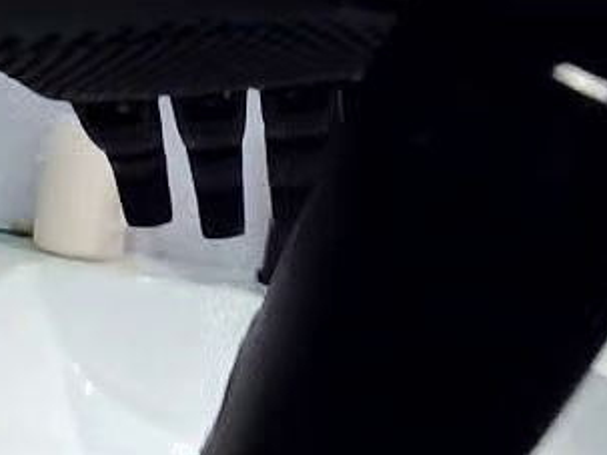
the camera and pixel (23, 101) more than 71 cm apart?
No.

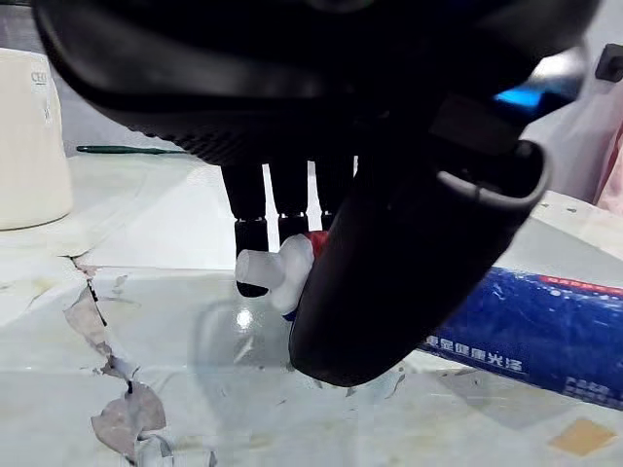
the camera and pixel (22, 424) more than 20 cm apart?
No.

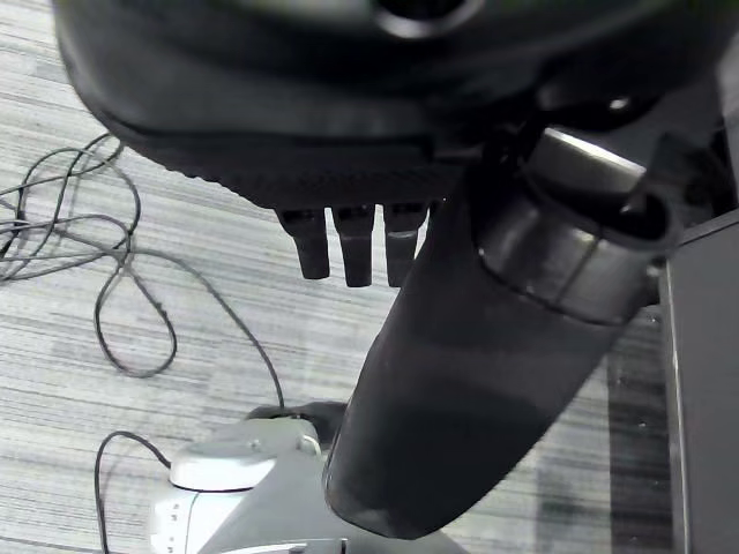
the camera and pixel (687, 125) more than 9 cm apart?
No.

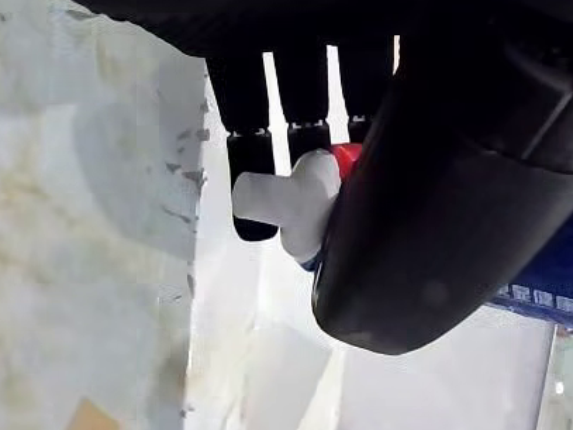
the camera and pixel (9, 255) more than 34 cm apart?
No.

